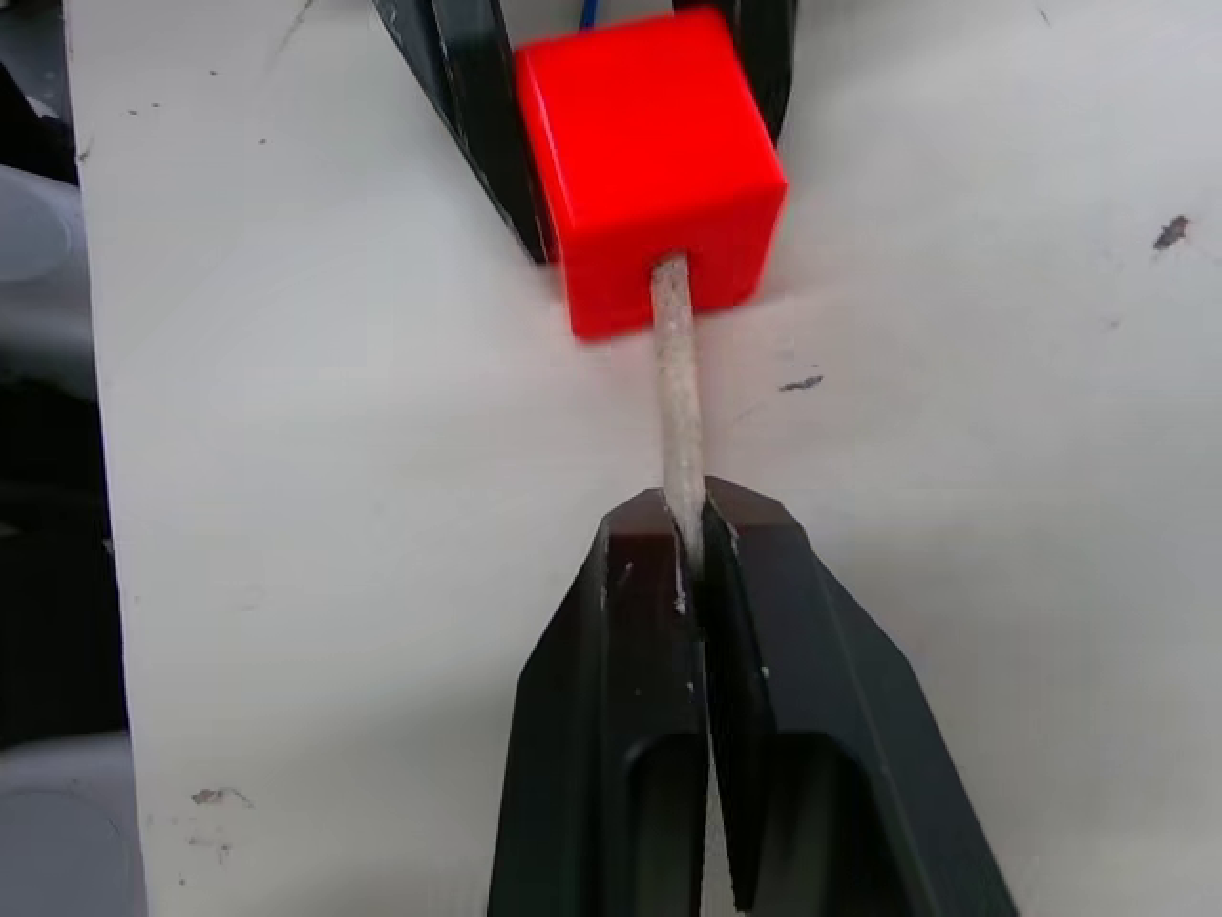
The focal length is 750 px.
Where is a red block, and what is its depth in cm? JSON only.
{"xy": [655, 157], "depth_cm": 9.3}
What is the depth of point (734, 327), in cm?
11.3
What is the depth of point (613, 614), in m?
0.067
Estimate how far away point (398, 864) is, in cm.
9.4
